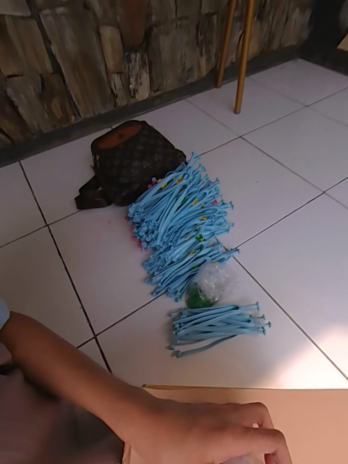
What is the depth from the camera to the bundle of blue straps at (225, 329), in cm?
56.4
